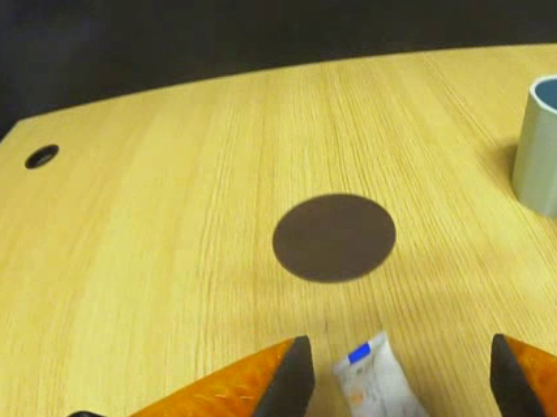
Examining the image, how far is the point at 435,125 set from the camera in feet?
1.095

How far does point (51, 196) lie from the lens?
37.0 centimetres

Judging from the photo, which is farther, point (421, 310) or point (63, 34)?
point (63, 34)

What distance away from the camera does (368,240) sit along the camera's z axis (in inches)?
10.10

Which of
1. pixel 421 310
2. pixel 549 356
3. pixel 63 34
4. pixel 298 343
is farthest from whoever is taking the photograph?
pixel 63 34

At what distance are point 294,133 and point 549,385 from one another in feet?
1.015

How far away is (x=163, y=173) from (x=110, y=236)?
0.265ft

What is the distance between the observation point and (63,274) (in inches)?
11.37

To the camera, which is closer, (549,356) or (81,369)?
(549,356)

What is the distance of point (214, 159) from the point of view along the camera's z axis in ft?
1.161

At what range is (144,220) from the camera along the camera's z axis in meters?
0.314

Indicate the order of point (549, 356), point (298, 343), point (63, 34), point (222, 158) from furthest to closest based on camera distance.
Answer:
point (63, 34), point (222, 158), point (298, 343), point (549, 356)

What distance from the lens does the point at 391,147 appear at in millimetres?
322

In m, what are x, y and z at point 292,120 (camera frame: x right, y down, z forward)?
(0.011, -0.092, 0.380)

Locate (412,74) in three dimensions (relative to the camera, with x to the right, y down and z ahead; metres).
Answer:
(0.140, -0.164, 0.411)

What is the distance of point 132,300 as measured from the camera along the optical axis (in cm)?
25.7

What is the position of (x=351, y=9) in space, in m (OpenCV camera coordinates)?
(0.073, -0.263, 0.432)

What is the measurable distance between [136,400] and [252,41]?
43.4 centimetres

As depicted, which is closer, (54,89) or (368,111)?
(368,111)

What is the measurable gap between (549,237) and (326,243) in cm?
14.2

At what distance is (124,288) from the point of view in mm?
266

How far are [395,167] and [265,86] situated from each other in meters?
0.216

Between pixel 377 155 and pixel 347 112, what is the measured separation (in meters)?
0.080
